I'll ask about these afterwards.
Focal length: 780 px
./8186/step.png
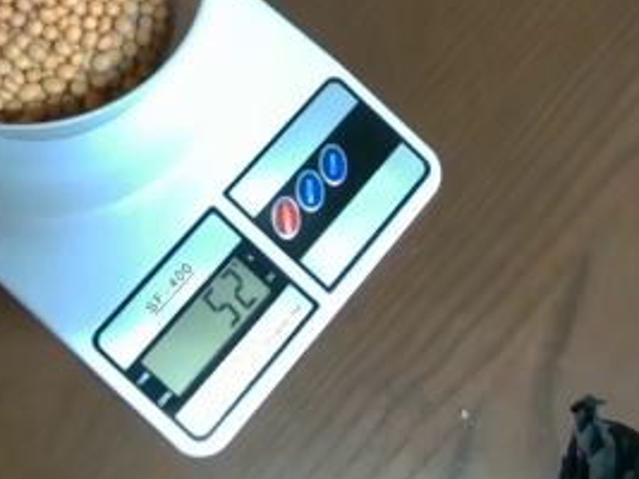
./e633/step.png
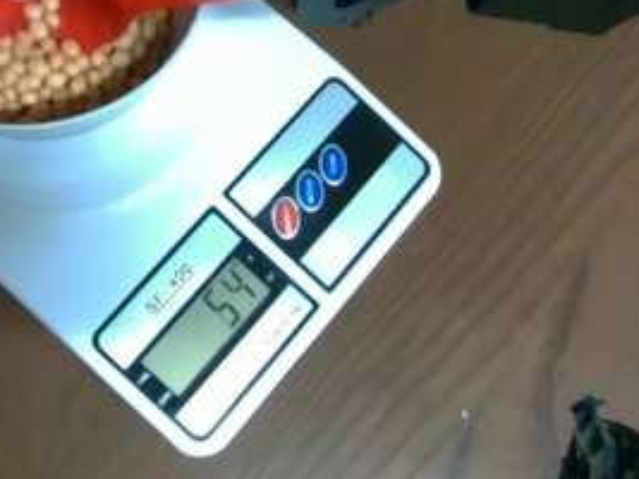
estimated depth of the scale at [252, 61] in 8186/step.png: 31 centimeters
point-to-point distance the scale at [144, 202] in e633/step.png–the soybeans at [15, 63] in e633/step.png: 7 centimeters
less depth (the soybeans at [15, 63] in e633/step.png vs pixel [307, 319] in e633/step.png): The soybeans at [15, 63] in e633/step.png
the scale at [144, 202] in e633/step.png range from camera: 28 centimeters
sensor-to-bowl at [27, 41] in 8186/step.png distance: 26 centimeters
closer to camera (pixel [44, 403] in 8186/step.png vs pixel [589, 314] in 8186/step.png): Pixel [44, 403] in 8186/step.png
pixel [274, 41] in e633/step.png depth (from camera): 31 centimeters
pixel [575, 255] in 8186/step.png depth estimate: 34 centimeters
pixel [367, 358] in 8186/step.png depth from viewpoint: 31 centimeters
